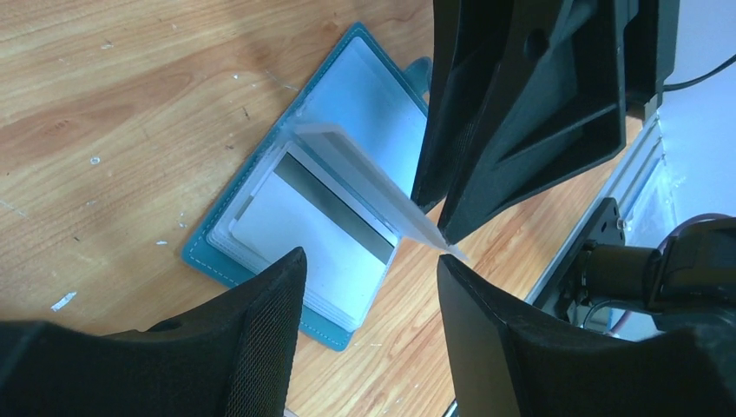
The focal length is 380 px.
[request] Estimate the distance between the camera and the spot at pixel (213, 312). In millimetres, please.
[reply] 86 millimeters
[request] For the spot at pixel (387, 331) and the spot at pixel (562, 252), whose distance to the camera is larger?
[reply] the spot at pixel (562, 252)
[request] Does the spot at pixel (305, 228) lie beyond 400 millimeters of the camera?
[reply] no
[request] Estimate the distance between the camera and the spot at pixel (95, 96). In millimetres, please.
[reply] 144 millimeters
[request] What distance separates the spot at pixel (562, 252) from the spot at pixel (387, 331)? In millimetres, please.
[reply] 230 millimeters
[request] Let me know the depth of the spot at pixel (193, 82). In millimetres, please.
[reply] 165 millimeters
